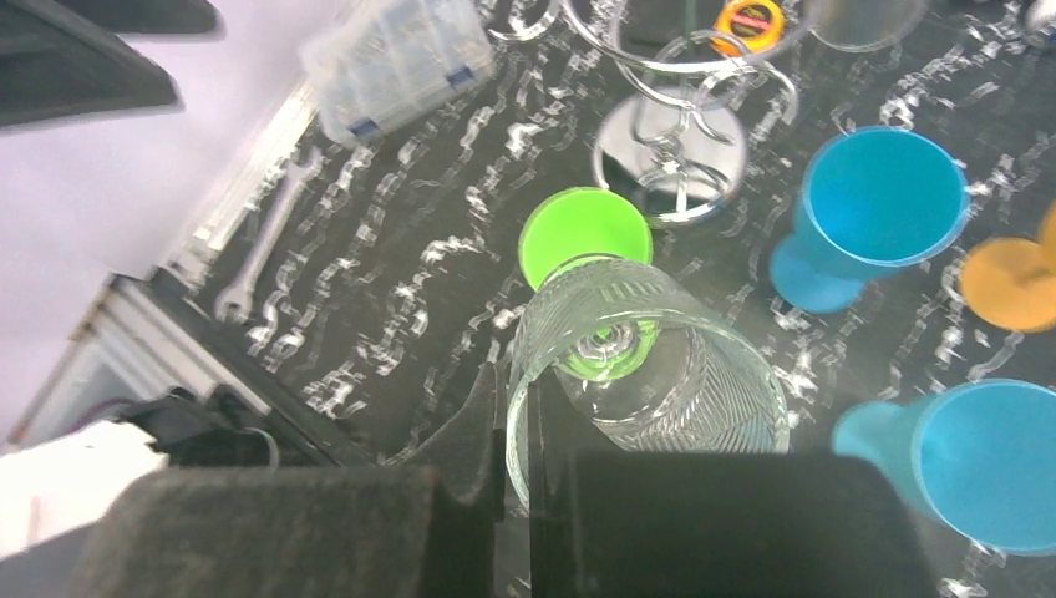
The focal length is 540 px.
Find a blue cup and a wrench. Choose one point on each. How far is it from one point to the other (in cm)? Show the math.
Blue cup: at (882, 208), depth ≈ 36.6 cm
Wrench: at (232, 308), depth ≈ 60.9 cm
Gap in the image plane ≈ 58.3 cm
Depth gap = 60.9 - 36.6 = 24.3 cm
Straight-line distance = sqrt(gap in the image plane^2 + depth gap^2) = sqrt(58.3^2 + 24.3^2) = 63.2 cm
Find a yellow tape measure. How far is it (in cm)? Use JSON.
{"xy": [763, 25], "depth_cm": 50.6}
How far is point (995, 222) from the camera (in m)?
0.44
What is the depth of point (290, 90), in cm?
69.5
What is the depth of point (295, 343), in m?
0.58
